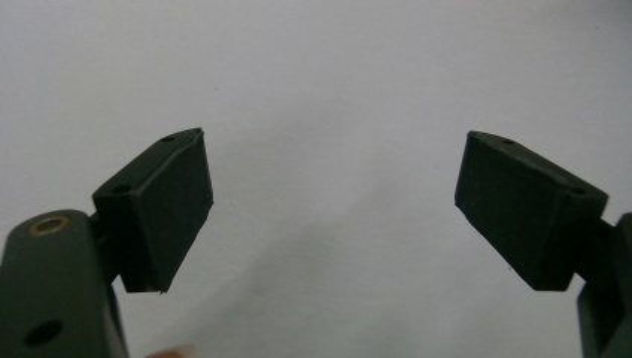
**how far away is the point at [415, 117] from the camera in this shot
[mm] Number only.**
183

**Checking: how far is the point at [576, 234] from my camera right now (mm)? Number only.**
69

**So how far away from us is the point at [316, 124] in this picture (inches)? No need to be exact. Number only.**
7

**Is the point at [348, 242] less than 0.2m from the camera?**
Yes.

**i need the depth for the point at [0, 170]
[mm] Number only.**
163

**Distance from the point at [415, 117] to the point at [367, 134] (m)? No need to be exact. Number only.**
0.03

